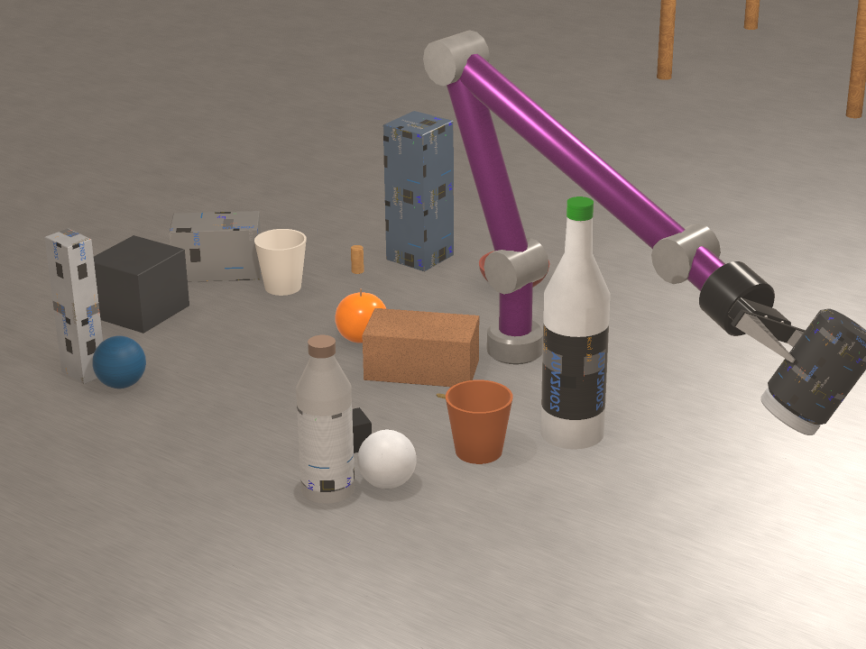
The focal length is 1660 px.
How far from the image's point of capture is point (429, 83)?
123.35 inches

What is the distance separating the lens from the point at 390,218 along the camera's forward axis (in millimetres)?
2396

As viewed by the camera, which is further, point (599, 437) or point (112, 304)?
point (112, 304)

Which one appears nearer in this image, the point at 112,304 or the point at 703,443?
the point at 703,443

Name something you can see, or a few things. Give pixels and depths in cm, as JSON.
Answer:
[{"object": "cup", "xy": [281, 260], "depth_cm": 229.5}, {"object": "cylinder", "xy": [357, 259], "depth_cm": 237.8}]

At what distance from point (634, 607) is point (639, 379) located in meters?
0.479

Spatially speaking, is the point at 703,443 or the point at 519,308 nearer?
the point at 703,443

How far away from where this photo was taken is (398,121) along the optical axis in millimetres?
2347

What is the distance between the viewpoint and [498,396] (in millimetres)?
1947

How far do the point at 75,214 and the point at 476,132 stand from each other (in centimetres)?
81.3

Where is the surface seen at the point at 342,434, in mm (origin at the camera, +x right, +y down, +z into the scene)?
(-100, 121, 1825)

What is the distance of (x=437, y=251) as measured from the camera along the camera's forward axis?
2406 millimetres

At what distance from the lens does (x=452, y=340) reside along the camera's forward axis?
6.768 ft

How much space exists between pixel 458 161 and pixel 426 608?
4.032 feet

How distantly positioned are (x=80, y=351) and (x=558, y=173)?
3.136 ft

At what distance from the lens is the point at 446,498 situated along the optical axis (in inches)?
73.39

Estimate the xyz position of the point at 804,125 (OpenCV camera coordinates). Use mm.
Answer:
(653, -350, 2913)

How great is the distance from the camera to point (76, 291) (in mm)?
2050
